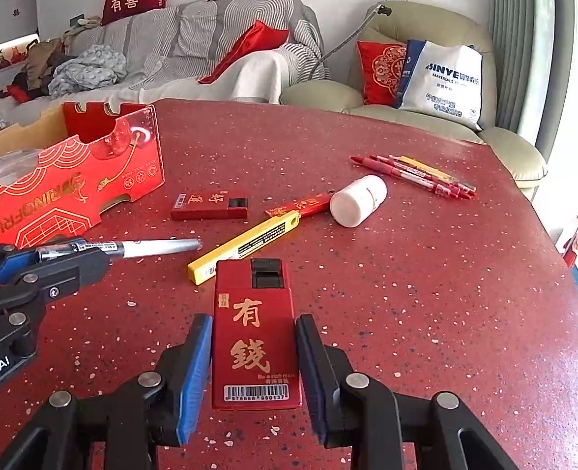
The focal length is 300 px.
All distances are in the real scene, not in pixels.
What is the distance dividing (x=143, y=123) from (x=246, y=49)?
1.080 meters

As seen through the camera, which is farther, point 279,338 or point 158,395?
point 279,338

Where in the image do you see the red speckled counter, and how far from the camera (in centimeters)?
[424, 302], 19.9 centimeters

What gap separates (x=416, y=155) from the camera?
422mm

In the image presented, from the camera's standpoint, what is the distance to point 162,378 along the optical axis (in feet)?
0.239

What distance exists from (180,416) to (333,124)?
0.518 m

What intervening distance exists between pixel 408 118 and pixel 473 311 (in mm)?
894

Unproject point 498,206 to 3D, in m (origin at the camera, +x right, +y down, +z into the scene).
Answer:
(0.271, -0.038, 0.322)

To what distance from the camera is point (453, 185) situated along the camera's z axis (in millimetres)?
330

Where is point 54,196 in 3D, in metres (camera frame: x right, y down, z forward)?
(-0.191, -0.034, 0.193)

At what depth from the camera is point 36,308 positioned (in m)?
0.083

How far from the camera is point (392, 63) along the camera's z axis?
3.716ft

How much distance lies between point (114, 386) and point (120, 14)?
2579 mm

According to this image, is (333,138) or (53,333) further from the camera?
(333,138)

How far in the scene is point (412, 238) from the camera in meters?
0.257

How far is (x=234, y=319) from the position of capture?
11.8 centimetres

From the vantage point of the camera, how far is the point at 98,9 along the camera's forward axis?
5.645ft

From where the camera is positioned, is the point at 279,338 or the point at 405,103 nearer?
the point at 279,338

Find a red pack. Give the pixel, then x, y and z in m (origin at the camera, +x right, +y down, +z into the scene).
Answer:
(254, 341), at (-0.013, 0.042, 0.113)
